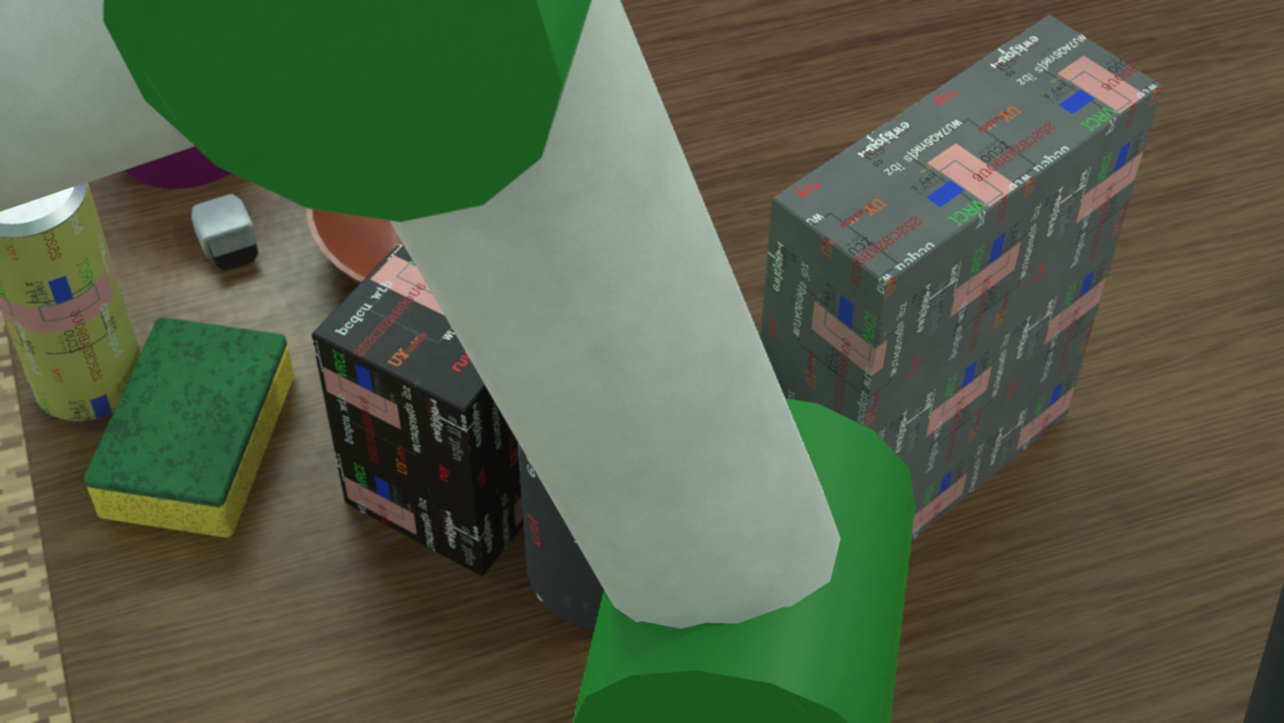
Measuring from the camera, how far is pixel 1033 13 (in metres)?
1.085

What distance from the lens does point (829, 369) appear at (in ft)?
2.380

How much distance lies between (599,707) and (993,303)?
10.82 inches

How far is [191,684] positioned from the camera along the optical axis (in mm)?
799

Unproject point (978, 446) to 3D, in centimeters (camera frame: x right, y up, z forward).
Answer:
(15.0, -3.8, 83.3)

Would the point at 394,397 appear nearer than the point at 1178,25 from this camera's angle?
Yes

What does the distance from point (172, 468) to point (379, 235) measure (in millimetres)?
186

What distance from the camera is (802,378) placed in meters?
0.745

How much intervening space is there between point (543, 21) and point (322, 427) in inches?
21.86

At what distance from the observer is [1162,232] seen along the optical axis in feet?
3.192

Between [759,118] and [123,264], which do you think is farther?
[759,118]

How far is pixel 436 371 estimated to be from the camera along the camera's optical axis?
2.475 ft

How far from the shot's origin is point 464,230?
1.407 feet

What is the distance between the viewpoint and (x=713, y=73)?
105.0cm

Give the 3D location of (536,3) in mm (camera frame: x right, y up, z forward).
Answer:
(-20, 68, 354)

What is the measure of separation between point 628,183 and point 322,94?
0.082 m
